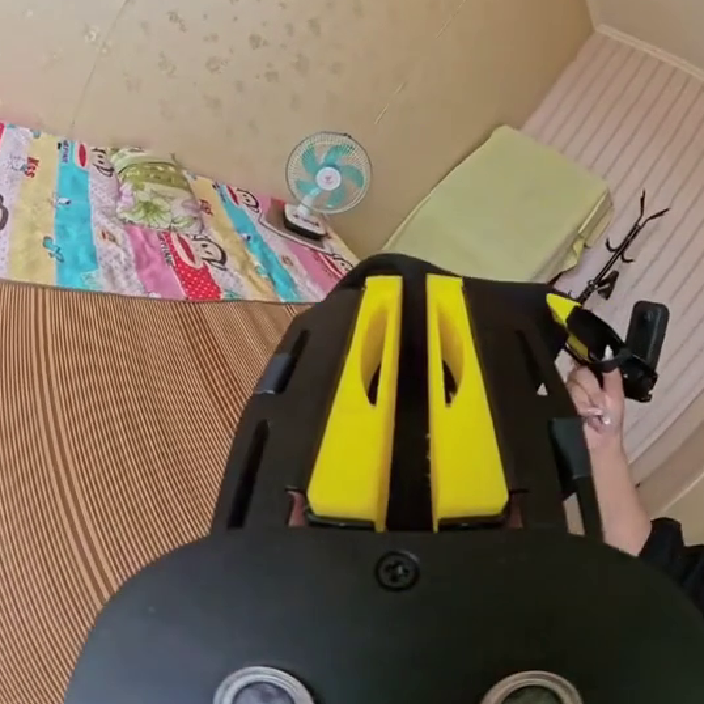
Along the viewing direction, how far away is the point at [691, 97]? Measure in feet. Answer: 5 feet
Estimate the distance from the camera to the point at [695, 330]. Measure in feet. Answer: 6 feet
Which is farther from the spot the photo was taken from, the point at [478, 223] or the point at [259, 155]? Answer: the point at [478, 223]
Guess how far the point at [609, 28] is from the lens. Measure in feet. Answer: 6 feet
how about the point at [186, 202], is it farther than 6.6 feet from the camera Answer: no
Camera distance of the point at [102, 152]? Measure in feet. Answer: 4 feet
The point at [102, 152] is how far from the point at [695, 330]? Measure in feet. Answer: 11 feet
